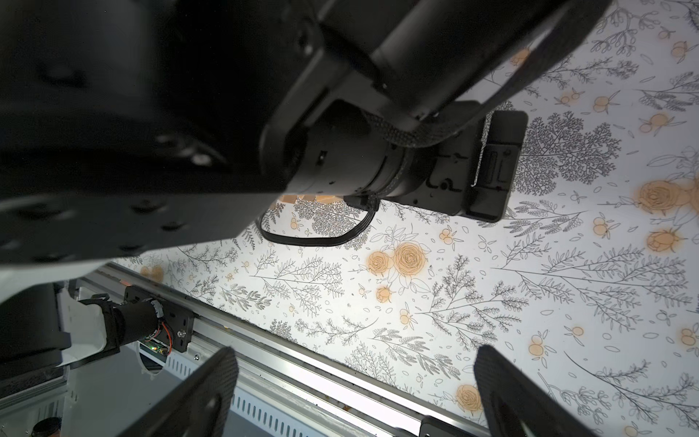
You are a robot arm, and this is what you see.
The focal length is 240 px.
**Question:** Identify whether the flowery cloth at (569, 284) is left or right of the gripper in the image.
**Answer:** right

**Question:** Distance from the jaw tips to the flowery cloth along the approach axis?
**Answer:** 135 mm

